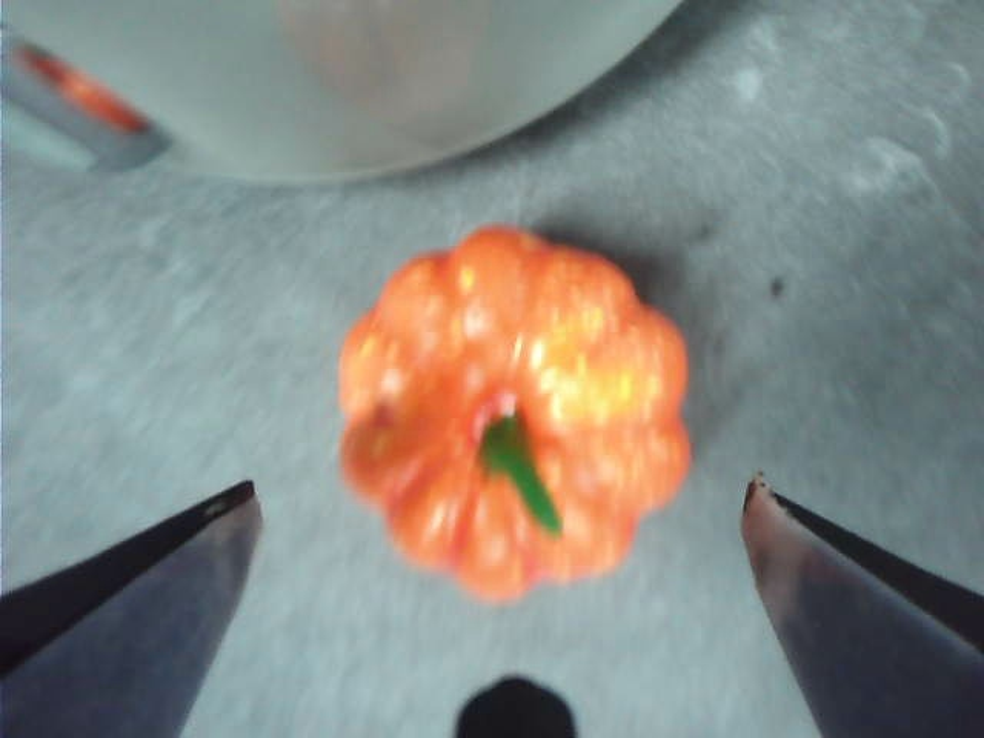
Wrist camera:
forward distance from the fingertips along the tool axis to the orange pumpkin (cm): 1.8
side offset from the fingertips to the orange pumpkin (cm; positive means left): -0.2
